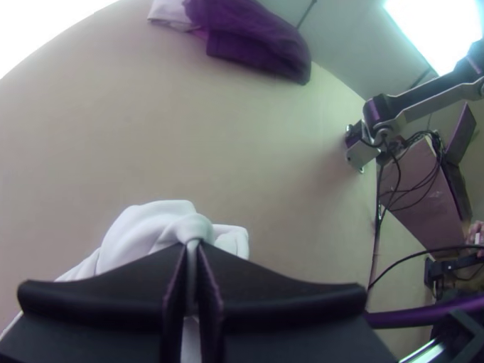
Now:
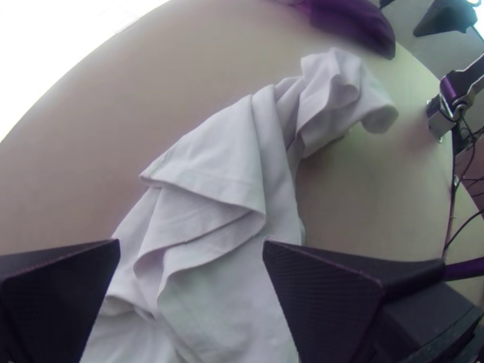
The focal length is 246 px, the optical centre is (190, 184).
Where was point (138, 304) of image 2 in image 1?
out of view
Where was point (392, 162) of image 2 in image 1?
[298, 215]
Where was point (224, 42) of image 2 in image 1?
[99, 89]
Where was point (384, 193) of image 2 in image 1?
[286, 256]
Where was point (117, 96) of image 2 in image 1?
out of view
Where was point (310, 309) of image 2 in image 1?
on the gripper
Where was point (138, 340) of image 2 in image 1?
out of view
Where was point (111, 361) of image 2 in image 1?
out of view
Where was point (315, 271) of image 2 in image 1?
on the gripper
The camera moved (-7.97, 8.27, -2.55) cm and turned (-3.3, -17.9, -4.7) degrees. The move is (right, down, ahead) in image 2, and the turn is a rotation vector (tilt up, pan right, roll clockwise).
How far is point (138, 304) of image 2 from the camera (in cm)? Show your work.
Same point in image 1: out of view, so can't triangulate
Depth by eye ≈ 22.4 cm
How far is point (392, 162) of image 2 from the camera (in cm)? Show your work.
Same point in image 1: (298, 215)
Lens distortion: too large to triangulate
Depth by eye ≈ 30.3 cm
